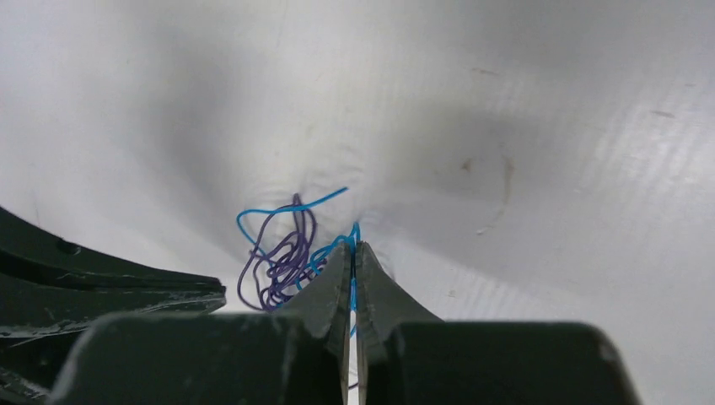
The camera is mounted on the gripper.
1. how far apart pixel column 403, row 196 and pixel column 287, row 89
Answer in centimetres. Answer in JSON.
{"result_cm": 7.8}
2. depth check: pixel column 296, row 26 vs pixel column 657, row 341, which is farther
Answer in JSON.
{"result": "pixel column 296, row 26"}
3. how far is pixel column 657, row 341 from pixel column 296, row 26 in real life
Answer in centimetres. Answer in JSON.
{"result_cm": 19.6}
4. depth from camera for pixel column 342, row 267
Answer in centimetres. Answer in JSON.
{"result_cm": 10.9}
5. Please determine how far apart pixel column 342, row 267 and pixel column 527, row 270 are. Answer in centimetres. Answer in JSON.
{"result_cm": 8.6}
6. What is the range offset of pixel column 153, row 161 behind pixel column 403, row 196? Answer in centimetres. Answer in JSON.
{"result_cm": 7.9}
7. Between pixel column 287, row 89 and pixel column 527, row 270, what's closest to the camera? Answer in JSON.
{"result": "pixel column 527, row 270"}
